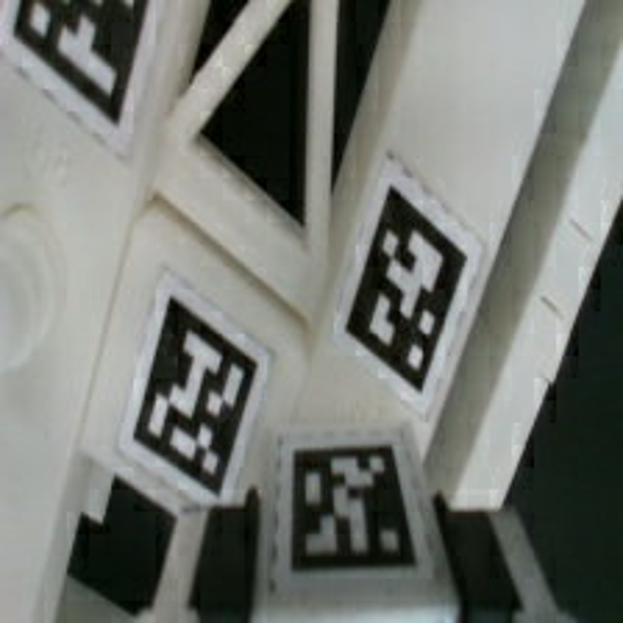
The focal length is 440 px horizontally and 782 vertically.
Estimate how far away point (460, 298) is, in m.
0.098
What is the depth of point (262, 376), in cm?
9.7
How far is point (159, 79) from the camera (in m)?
0.086
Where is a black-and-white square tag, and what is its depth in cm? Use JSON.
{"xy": [198, 382], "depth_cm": 9.6}
